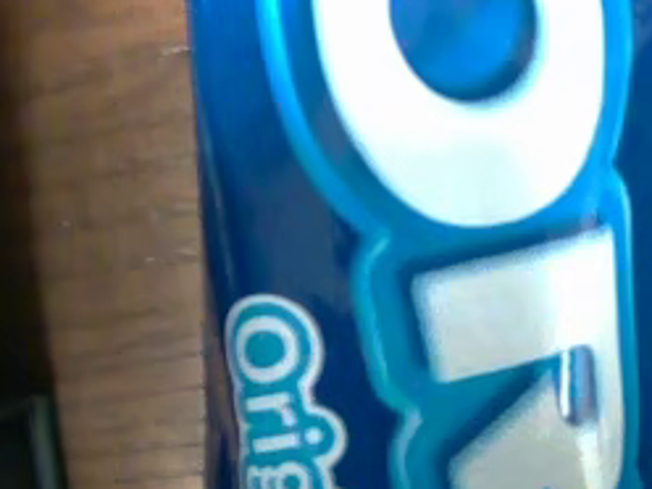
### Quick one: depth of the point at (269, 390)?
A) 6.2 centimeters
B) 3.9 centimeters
A

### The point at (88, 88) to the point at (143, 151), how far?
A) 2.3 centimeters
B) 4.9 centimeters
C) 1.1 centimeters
C

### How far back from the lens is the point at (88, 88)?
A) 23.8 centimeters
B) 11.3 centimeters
B

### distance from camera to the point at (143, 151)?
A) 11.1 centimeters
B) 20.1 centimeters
A

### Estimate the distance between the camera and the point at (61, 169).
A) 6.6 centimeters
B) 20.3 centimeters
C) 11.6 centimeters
C

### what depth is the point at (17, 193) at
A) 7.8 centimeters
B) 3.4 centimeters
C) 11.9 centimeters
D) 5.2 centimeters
C

